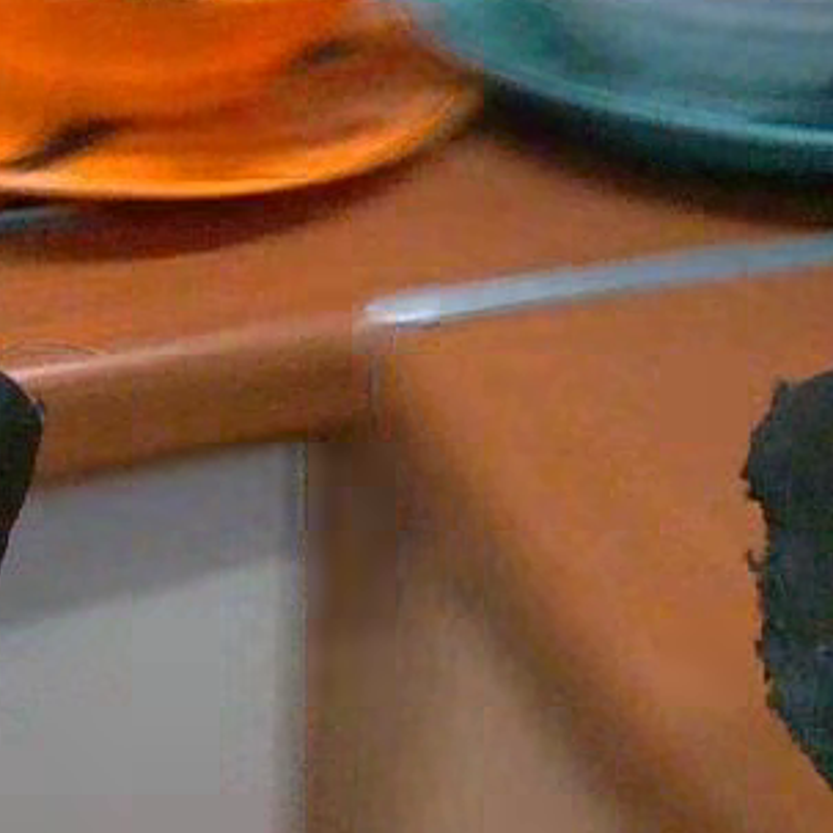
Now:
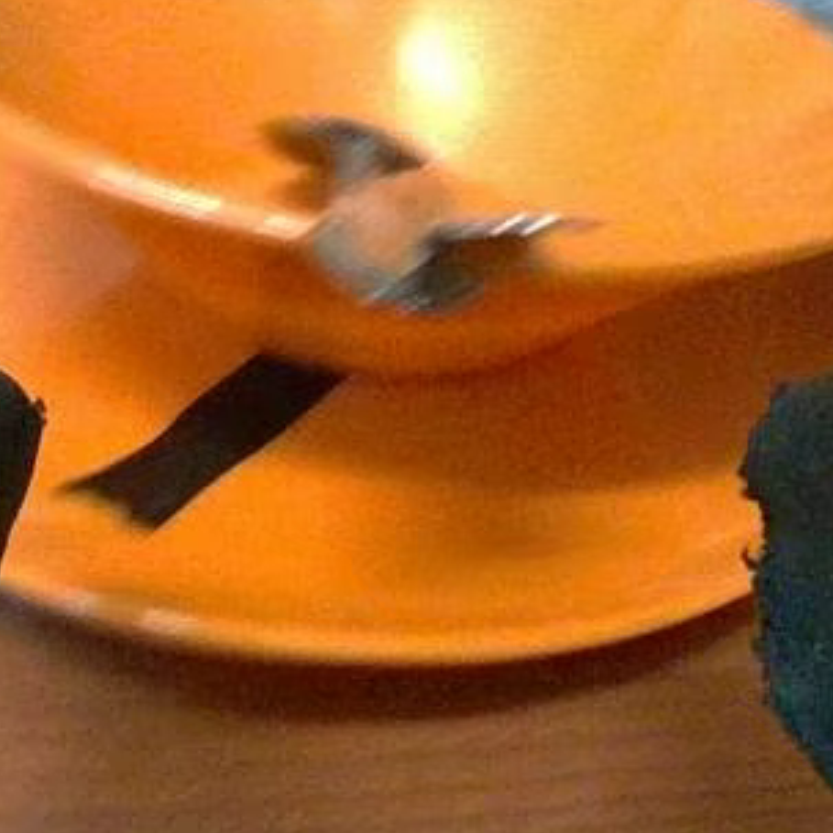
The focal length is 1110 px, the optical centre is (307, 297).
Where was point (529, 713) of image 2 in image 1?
[246, 233]
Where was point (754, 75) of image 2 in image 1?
out of view
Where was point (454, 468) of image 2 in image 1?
[196, 144]
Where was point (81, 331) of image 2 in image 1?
out of view
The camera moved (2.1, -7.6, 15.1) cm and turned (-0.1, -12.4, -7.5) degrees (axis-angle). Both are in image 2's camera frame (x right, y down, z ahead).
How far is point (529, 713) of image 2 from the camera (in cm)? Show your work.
Match in image 1: (246, 233)
Lens distortion: small
Corrected for the turn = (246, 233) rotated by (0.1, 12.4, 7.5) degrees = (496, 239)
Disparity in y = 239 - 713 = -474 px
Pixels from centre = 239 - 297 = -58 px
Depth = (focal length * move down - pixels from centre * move ahead) / disparity = (1110 * (-7.6) - (-58) * 15.1) / (-474) = (-8436 - (-875.8)) / (-474) = -7560.2 / (-474) = 15.9 cm
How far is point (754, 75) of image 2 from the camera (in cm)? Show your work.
Match in image 1: out of view, so can't triangulate
Depth ≈ 23.5 cm
